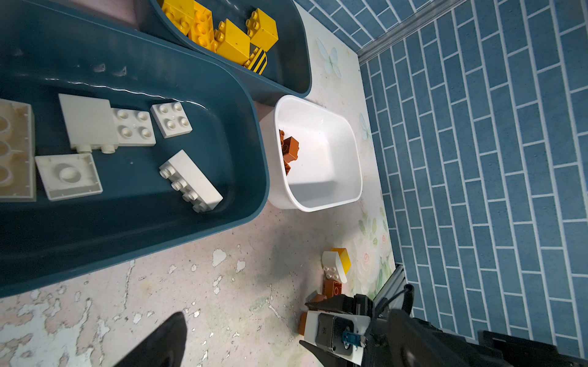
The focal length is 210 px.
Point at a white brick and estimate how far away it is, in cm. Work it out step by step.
Pixel: (190, 181)
Edge pixels: (181, 192), (203, 173)
Span in the image = sqrt((203 - 181)^2 + (192 - 173)^2) = 29 px
Actual span: about 3.2 cm
Distance from the camera = focal length * actual span / span in the image = 210 * 3.2 / 29 = 23.2 cm
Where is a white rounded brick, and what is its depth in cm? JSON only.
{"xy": [332, 267], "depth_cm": 40.1}
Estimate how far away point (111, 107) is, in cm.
20.0
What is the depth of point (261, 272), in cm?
30.8
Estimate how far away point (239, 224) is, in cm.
21.4
